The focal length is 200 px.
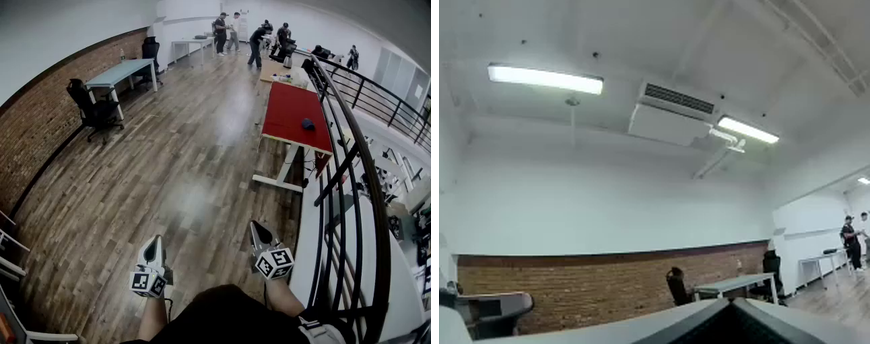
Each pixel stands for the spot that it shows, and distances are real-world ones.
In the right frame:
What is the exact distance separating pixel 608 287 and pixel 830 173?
11.951 ft

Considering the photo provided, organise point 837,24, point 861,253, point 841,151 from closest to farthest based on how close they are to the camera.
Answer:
point 837,24
point 841,151
point 861,253

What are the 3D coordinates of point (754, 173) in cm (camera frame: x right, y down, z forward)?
(203.4, -1.3, 388.9)

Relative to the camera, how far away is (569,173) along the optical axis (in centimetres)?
290.4

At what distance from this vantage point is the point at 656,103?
6.939 ft

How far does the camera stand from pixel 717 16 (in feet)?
5.79

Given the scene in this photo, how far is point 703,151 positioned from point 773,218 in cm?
193.2

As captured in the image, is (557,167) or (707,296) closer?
(707,296)

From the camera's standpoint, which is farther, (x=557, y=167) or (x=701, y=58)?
(x=557, y=167)

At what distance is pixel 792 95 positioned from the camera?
243.3 centimetres

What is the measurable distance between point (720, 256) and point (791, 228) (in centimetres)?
168.6

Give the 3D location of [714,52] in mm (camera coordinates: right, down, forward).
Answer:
(571, -1363, 2120)

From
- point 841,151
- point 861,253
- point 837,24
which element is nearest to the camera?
point 837,24

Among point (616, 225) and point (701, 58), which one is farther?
point (616, 225)

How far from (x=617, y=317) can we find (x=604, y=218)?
1.27m

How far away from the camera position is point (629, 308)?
2.38m

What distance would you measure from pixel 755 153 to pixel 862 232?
3108mm

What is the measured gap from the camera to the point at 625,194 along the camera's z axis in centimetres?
299.0

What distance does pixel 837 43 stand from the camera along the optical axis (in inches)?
59.59

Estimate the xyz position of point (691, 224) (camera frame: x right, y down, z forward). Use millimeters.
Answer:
(535, 798, 3050)

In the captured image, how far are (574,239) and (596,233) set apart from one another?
271 mm

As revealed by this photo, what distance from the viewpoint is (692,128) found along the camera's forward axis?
2.39 meters

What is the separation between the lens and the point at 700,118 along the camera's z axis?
227.4 centimetres
